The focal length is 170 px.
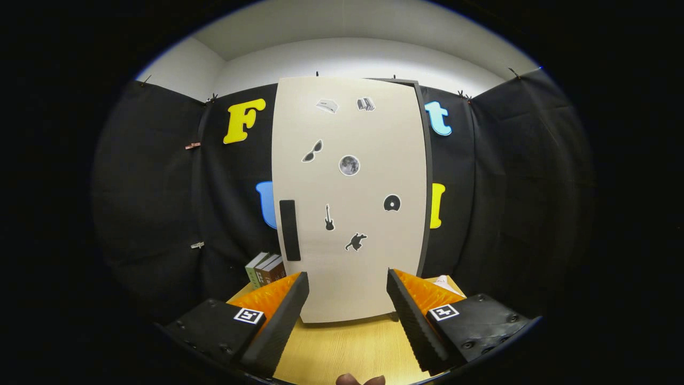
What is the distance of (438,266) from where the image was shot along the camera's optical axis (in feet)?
3.259

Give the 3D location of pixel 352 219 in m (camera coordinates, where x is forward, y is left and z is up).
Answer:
(0.340, -0.011, -0.045)

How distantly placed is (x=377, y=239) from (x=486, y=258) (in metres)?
1.007

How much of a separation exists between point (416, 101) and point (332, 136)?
0.254 metres

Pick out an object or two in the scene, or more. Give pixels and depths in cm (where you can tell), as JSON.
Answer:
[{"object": "cabinet door", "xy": [348, 214], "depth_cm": 33.7}, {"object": "dark upright handle", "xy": [290, 229]}, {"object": "wooden table", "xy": [342, 348]}]

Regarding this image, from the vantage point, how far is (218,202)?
29.49 inches

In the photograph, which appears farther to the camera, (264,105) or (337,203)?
(264,105)

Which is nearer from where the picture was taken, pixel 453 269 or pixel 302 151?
pixel 302 151

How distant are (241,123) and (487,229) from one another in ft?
5.234

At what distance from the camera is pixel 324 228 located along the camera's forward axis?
12.96 inches

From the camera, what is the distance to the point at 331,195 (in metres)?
0.326

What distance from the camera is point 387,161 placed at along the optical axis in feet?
1.133

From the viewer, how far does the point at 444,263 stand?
988mm

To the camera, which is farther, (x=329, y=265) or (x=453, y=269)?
(x=453, y=269)

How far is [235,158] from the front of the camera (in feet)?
2.453

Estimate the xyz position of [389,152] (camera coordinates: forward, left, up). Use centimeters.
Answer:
(34.5, -8.8, 11.2)

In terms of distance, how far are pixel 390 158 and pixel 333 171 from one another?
0.405 ft

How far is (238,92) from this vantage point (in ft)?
2.331
